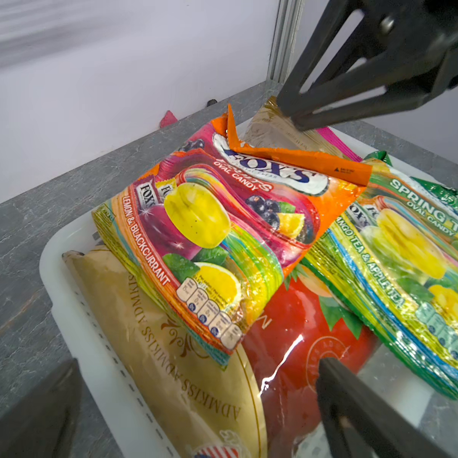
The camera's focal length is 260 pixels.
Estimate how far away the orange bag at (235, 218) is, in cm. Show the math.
Actual span ≈ 11.3 cm
Endpoints: (163, 161), (295, 265)
Span in pixels = sqrt((295 - 163)^2 + (265 - 161)^2) = 168 px
Distance from the camera = focal length * actual span / span in pixels = 260 * 11.3 / 168 = 17.5 cm
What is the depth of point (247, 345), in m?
0.15
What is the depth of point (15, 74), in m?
0.34
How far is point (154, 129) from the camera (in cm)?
52.8
